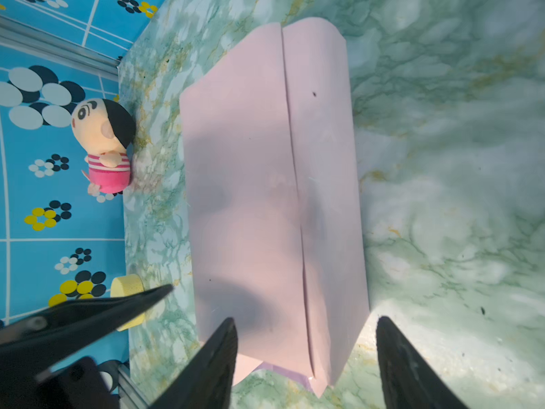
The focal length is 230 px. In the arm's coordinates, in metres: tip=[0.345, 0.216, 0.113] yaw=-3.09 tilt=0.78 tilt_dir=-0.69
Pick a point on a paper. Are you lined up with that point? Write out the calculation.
Paper: at (270, 145)
Spot straight below the gripper: (379, 275)
Offset right in the image ≈ -0.040 m
Offset up in the image ≈ 0.083 m
Image right, in the arm's axes = (cos(yaw), sin(yaw)) = (cos(-3.09), sin(-3.09)) = (-0.999, -0.052)
Image up, in the arm's axes = (-sin(yaw), cos(yaw)) = (0.052, -0.999)
Move = offset right × image right + offset up × image up = -0.040 × (-0.999, -0.052) + 0.083 × (0.052, -0.999) = (0.044, -0.081) m
New position = tip + move = (0.345, 0.216) + (0.044, -0.081) = (0.389, 0.135) m
Length of the move = √(0.044² + (-0.081)²) = 0.092 m
Lined up (within 0.02 m)? 0.092 ≥ 0.02, so no
